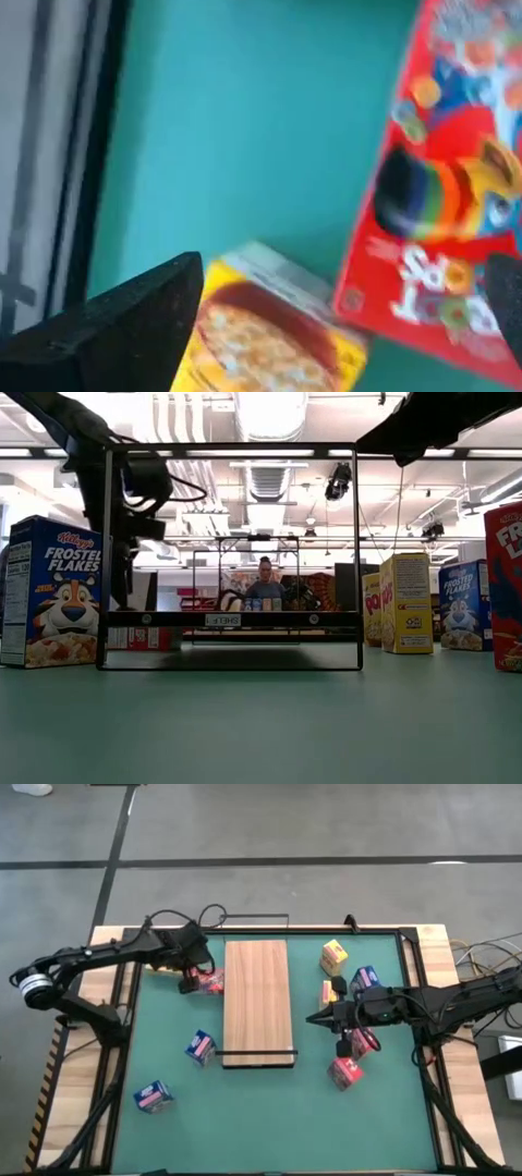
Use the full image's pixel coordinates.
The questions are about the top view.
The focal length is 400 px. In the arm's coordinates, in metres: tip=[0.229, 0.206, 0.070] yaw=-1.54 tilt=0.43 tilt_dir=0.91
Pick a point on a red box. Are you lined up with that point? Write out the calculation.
Red box: pixel (492, 208)
Where the gripper would land: (367, 249)
Offset right in the picture ≈ 0.038 m
Offset up in the picture ≈ 0.015 m
Picture right, in the arm's axes = (cos(yaw), sin(yaw)) = (cos(-1.54), sin(-1.54)) = (0.031, -1.000)
Picture up, in the arm's axes = (-sin(yaw), cos(yaw)) = (1.000, 0.031)
Move = offset right × picture right + offset up × picture up = 0.038 × (0.031, -1.000) + 0.015 × (1.000, 0.031) = (0.016, -0.038) m
Goal = tip + move = (0.229, 0.206) + (0.016, -0.038) = (0.245, 0.168) m
Length of the move = √(0.016² + (-0.038)²) = 0.041 m
Lined up (within 0.02 m)? 0.041 ≥ 0.02, so no
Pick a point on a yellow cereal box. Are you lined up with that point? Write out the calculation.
Yellow cereal box: pixel (268, 357)
Where the gripper would land: (367, 249)
Offset right in the picture ≈ -0.039 m
Offset up in the picture ≈ -0.047 m
Picture right, in the arm's axes = (cos(yaw), sin(yaw)) = (cos(-1.54), sin(-1.54)) = (0.031, -1.000)
Picture up, in the arm's axes = (-sin(yaw), cos(yaw)) = (1.000, 0.031)
Move = offset right × picture right + offset up × picture up = -0.039 × (0.031, -1.000) + (-0.047) × (1.000, 0.031) = (-0.048, 0.038) m
Goal = tip + move = (0.229, 0.206) + (-0.048, 0.038) = (0.181, 0.244) m
Length of the move = √((-0.048)² + 0.038²) = 0.061 m
Lined up (within 0.02 m)? 0.061 ≥ 0.02, so no
